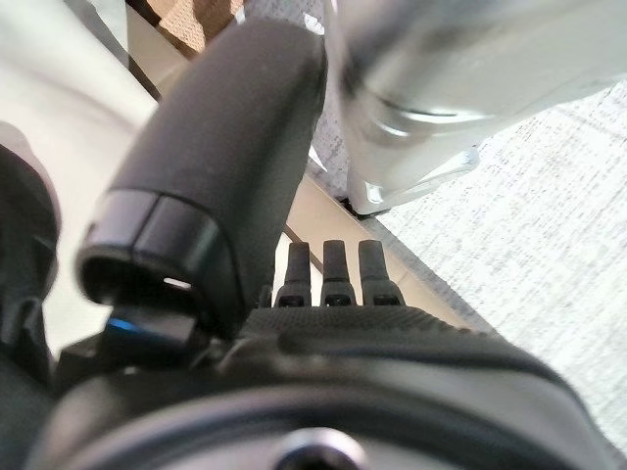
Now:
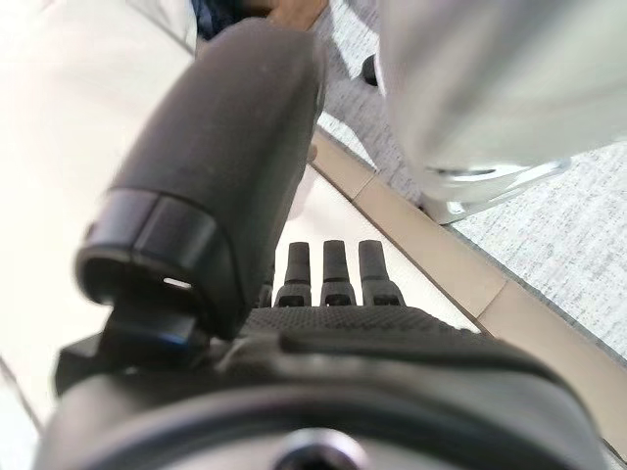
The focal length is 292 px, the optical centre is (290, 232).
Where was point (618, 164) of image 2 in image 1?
[524, 168]
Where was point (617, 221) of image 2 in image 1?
[518, 221]
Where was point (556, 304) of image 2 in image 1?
[459, 295]
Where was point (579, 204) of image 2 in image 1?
[487, 203]
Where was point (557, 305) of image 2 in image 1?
[460, 295]
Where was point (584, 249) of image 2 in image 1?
[487, 245]
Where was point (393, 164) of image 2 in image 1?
[325, 153]
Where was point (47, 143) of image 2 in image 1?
out of view
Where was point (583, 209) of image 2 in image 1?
[490, 208]
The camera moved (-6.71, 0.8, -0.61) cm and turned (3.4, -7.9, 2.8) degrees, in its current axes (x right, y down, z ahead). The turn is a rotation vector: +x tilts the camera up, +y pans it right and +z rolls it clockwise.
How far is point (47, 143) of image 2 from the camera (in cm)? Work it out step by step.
In image 1: out of view, so can't triangulate
Depth by eye ≈ 37.5 cm
